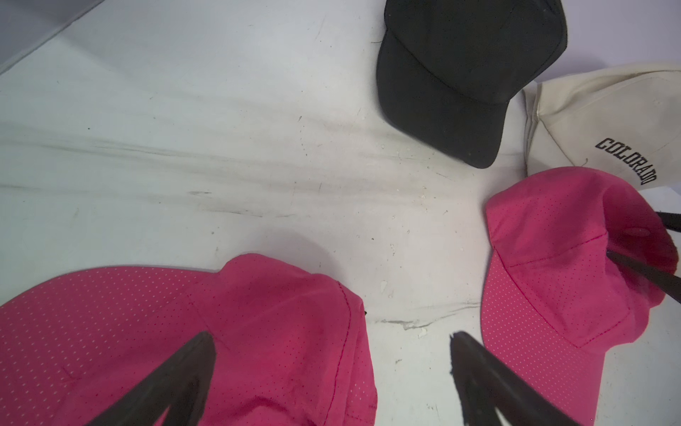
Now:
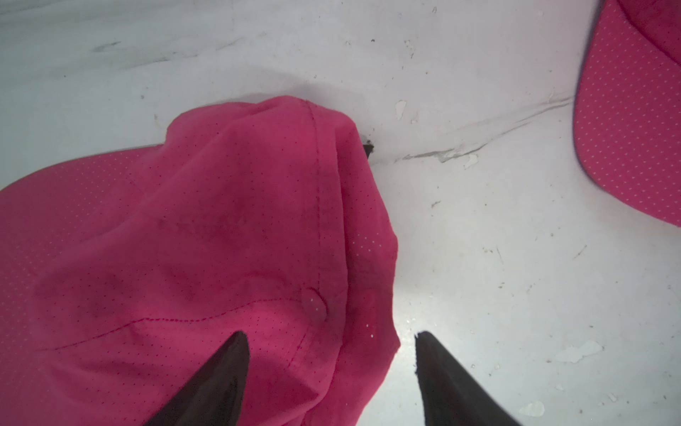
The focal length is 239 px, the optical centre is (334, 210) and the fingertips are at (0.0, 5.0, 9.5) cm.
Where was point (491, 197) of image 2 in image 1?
[433, 363]
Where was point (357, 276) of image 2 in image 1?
[348, 420]
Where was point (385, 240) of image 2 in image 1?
[370, 393]
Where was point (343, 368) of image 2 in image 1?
out of view
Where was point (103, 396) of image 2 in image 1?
out of view
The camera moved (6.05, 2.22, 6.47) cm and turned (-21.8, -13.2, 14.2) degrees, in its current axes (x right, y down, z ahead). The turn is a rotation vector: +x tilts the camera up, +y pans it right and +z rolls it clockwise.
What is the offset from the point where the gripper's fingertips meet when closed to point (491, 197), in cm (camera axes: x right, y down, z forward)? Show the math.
In image 1: (433, 363)
Lens distortion: small, but non-square pixels can throw off triangulation
Depth by eye ≈ 15.6 cm
Right of the camera = (x - centre x) · depth / focal length = (491 - 334) · 15.6 / 239 = 10.2 cm
Down from the camera = (y - centre y) · depth / focal length = (197 - 210) · 15.6 / 239 = -0.8 cm
From the fingertips = (right, down, depth) - fingertips = (10.2, -0.8, 15.6) - (0.0, 5.0, 9.5) = (10.2, -5.8, 6.1) cm
Between the fingers? no
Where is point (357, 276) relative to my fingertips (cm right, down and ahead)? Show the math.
In image 1: (348, 420)
Lens distortion: small
With the camera's turn undone = (348, 420) rotated by (21.8, 13.2, -14.2) degrees = (430, 288)
Shift in x = 430 - 357 = 73 px
Pixels from centre = 430 - 334 = 96 px
Depth = (focal length · move right - pixels from centre · move ahead) / shift = (239 · 6.05 - 96 · 6.47) / 73 = (1445.95 - 621.12) / 73 = 824.83 / 73 = 11.3 cm
Right of the camera = (x - centre x) · depth / focal length = (357 - 334) · 11.3 / 239 = 1.1 cm
Down from the camera = (y - centre y) · depth / focal length = (276 - 210) · 11.3 / 239 = 3.1 cm
From the fingertips = (right, down, depth) - fingertips = (1.1, 3.1, 11.3) - (0.0, 5.0, 9.5) = (1.1, -1.9, 1.8) cm
Between the fingers? no
